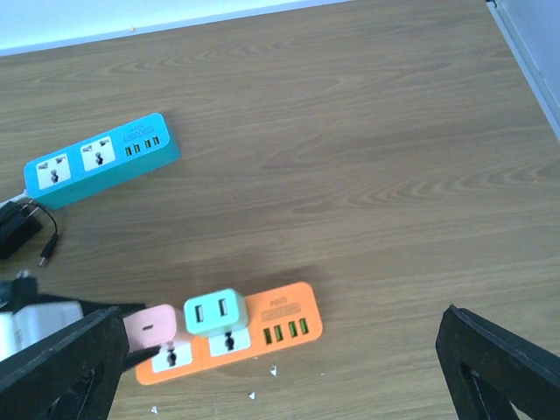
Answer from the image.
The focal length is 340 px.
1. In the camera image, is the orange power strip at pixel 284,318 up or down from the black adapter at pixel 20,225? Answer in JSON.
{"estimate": "down"}
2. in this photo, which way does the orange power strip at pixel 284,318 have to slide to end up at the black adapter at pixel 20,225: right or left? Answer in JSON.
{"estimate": "left"}
